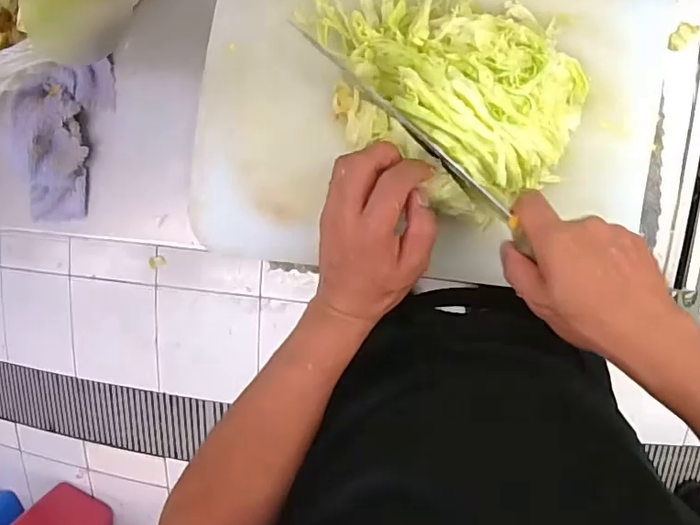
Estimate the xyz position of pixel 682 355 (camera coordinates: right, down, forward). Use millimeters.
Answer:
(199, 55, 295)

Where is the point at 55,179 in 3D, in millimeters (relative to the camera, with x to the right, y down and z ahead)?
(-296, -85, 501)

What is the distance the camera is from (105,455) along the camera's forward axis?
5.019ft

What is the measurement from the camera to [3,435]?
5.182 feet

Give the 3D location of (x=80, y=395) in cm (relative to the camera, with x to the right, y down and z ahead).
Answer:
(-84.0, 36.6, 154.3)

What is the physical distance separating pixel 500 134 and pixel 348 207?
12.2cm

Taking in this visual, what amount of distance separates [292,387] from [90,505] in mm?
1552

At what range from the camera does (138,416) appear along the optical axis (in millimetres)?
1515

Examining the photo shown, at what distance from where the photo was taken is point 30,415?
61.53 inches

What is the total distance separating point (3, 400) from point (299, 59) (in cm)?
166.5

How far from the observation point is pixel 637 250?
13.34 inches

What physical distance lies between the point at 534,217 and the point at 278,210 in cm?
21.5

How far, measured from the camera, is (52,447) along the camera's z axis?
5.140ft

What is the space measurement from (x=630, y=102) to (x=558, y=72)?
0.246 ft

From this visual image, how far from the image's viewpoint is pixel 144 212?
0.526 m

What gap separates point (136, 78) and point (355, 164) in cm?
26.6

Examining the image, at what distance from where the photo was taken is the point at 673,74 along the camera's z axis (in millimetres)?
434

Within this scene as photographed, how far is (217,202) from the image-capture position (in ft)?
1.578
